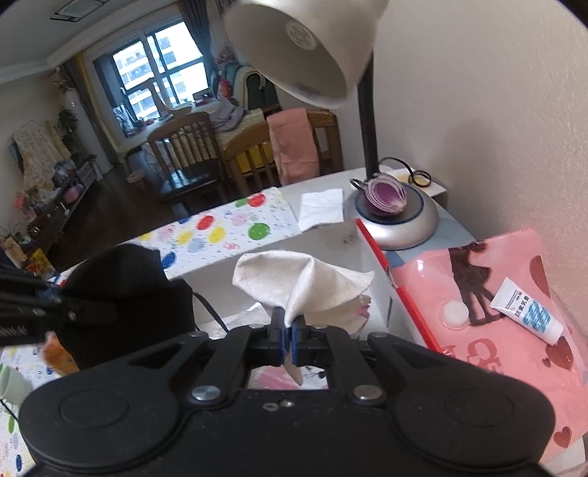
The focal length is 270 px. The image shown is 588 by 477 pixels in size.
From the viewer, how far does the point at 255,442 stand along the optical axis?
0.138 ft

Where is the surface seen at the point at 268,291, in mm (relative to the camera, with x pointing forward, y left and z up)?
(142, 11, -22)

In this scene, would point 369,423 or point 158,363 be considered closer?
point 369,423

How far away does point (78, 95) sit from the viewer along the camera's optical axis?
118.27 inches

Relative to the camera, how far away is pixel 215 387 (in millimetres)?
57

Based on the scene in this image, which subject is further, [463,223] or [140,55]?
[140,55]

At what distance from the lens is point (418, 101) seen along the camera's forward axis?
46.8 cm

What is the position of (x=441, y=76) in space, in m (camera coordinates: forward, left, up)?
(0.362, -0.274, 0.313)

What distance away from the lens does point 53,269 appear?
2105 millimetres

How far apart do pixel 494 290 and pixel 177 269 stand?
553mm

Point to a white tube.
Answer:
[526,312]

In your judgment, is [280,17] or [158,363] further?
[280,17]

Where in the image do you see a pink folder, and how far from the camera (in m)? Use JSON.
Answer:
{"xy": [489, 294], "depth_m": 0.306}

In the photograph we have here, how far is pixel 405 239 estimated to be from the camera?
16.20 inches

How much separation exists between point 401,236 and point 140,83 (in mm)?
5008

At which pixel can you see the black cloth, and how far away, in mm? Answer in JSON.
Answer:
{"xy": [125, 286], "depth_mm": 154}

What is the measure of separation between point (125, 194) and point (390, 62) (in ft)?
10.76

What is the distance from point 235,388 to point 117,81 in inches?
207.67

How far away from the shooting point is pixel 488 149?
0.34 meters

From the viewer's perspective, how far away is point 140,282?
0.521 feet

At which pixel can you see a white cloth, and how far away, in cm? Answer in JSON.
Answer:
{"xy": [298, 283], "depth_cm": 13.4}
